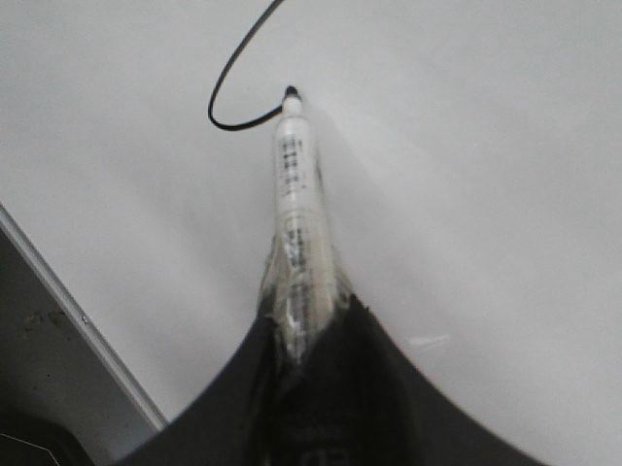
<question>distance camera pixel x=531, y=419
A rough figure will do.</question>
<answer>about 6 in</answer>
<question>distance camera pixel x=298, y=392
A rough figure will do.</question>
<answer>about 3 in</answer>
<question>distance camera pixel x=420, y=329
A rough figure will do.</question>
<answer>about 7 in</answer>
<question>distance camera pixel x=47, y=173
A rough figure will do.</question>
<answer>about 11 in</answer>
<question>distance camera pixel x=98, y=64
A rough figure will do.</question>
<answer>about 9 in</answer>
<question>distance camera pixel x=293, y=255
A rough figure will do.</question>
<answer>about 5 in</answer>
